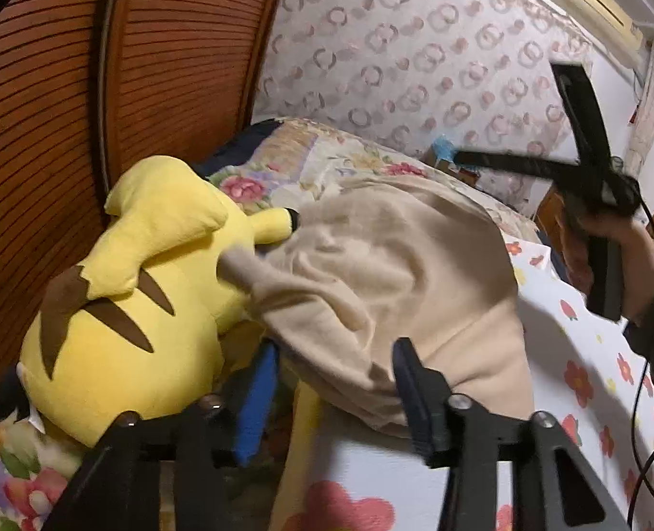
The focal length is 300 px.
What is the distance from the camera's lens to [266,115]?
6.056 feet

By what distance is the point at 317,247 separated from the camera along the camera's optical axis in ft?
0.54

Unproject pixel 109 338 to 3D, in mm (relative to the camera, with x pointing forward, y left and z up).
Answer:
(206, 193, -62)

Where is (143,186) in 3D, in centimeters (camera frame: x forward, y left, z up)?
(27.8, 20.5, 8.9)

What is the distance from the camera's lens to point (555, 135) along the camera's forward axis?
56.44 inches

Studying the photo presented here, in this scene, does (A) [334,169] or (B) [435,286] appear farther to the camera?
(A) [334,169]

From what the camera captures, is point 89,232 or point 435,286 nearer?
point 435,286

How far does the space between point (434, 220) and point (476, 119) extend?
74.54 inches

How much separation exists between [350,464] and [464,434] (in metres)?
0.09

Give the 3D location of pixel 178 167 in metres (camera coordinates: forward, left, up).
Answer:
(0.317, 0.182, 0.120)

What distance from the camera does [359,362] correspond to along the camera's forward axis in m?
0.11

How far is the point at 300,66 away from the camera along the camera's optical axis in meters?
1.58

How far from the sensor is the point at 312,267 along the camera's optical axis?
151 millimetres

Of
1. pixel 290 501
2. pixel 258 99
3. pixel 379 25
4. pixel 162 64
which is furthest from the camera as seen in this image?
pixel 258 99

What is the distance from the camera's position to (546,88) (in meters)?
1.26

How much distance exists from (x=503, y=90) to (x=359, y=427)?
2062 millimetres

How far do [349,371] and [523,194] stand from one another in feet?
7.45

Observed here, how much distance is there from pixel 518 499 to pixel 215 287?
374 millimetres

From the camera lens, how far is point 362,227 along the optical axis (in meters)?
0.18

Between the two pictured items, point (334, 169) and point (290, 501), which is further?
point (334, 169)

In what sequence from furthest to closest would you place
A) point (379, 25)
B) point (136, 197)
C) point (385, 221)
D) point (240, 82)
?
point (379, 25) → point (240, 82) → point (136, 197) → point (385, 221)

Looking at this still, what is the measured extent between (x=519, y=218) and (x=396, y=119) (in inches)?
38.70

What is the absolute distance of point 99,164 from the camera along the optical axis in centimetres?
42.5
